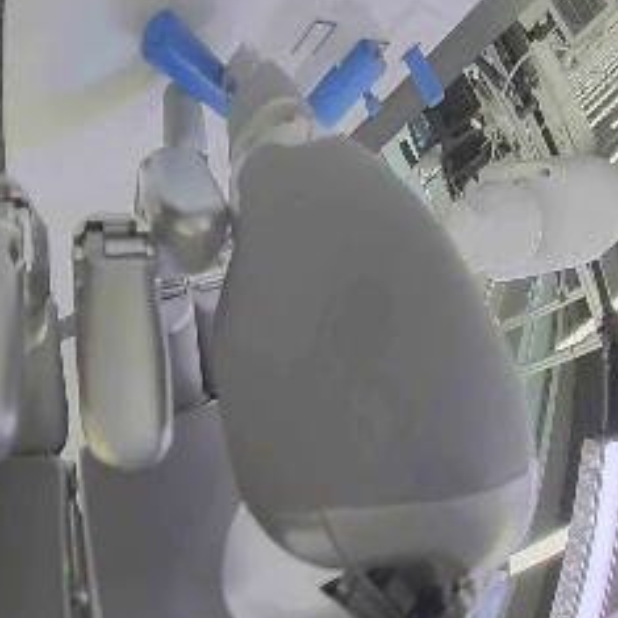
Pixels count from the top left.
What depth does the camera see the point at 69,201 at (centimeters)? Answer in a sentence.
I'd say 14.7cm.

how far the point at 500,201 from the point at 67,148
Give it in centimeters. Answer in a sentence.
I'd say 41.0cm.

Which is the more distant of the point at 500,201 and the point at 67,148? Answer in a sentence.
The point at 500,201 is the farther one.

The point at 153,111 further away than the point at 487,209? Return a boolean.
false

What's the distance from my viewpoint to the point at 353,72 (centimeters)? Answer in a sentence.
That's 16.3cm.

